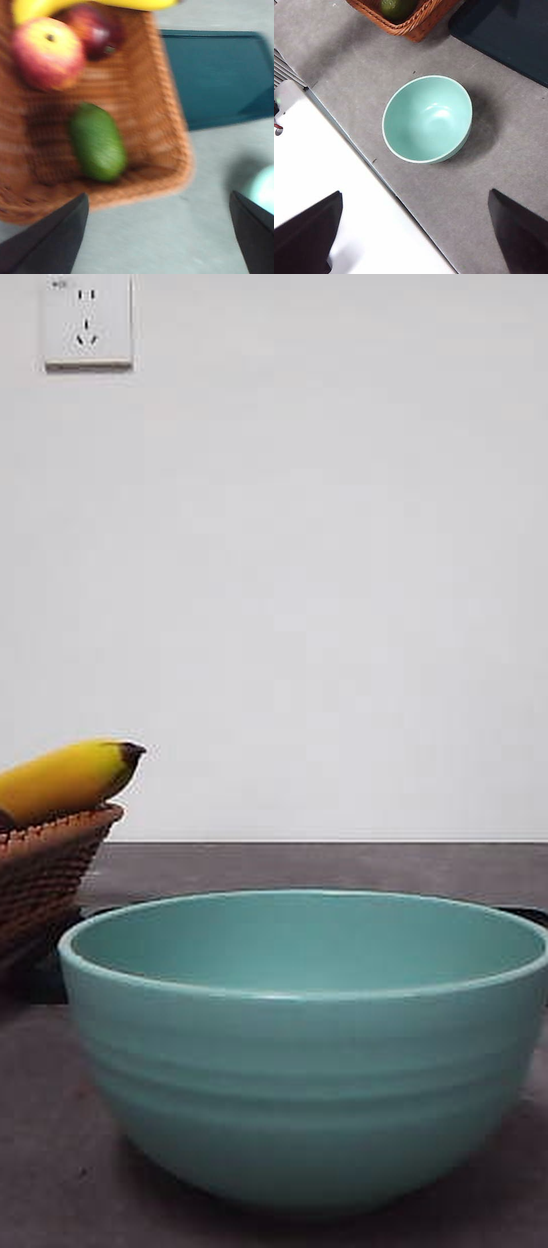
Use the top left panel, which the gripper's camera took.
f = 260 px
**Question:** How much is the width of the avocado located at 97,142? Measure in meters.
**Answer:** Somewhere near 0.05 meters.

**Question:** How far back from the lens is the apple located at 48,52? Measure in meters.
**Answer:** 0.25 meters, roughly.

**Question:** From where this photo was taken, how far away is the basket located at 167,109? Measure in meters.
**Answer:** Roughly 0.30 meters.

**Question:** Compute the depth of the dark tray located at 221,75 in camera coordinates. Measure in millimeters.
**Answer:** Somewhere near 420 millimeters.

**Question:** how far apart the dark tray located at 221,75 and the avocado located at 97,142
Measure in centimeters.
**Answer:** They're about 25 centimeters apart.

